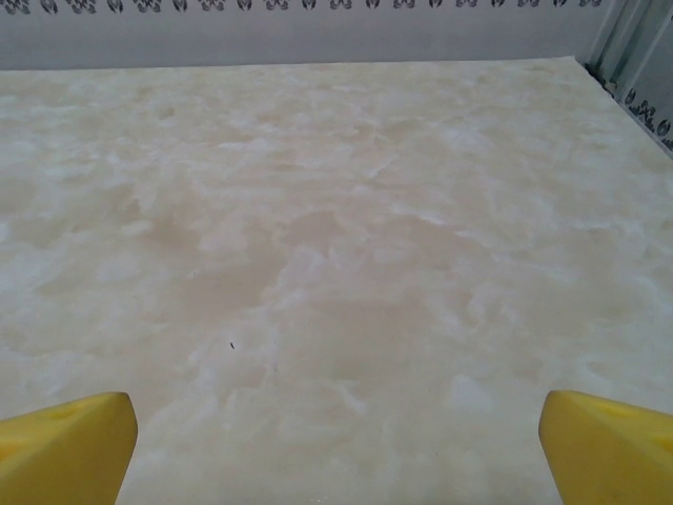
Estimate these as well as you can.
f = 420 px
**Work out how far the spot at pixel 64,141 is from the camera's viewpoint. (Unit: cm) Round it.**
30 centimetres

**From this vantage point, how far off is the spot at pixel 472,319? (Unit: cm) Round it.**
20 centimetres

**How far do you reckon the spot at pixel 542,97 is from the spot at pixel 464,221? (Unit: cm) Round it.**
18 centimetres

